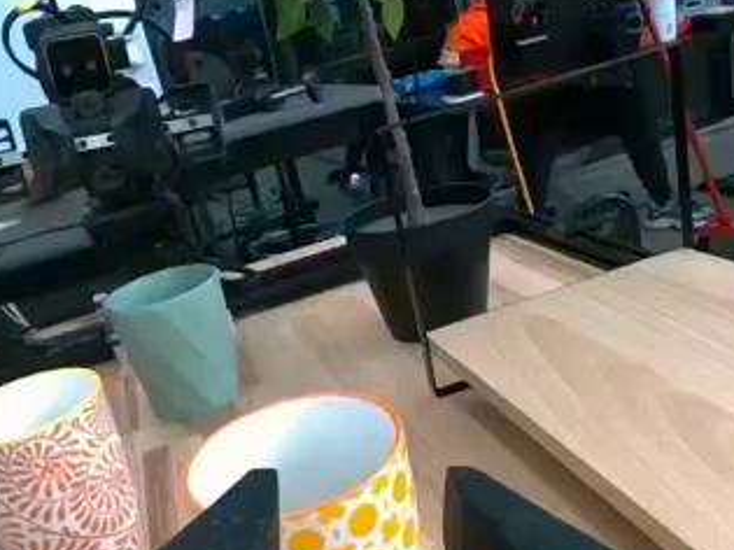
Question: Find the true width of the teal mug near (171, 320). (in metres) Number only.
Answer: 0.082

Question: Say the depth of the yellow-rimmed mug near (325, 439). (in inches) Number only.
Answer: 11.8

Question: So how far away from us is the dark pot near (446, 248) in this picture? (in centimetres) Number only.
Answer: 54.3

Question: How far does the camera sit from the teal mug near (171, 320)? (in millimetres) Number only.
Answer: 540

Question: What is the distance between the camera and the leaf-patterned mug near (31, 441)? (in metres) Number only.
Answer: 0.360

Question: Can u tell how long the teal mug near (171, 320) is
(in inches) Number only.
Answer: 4.8

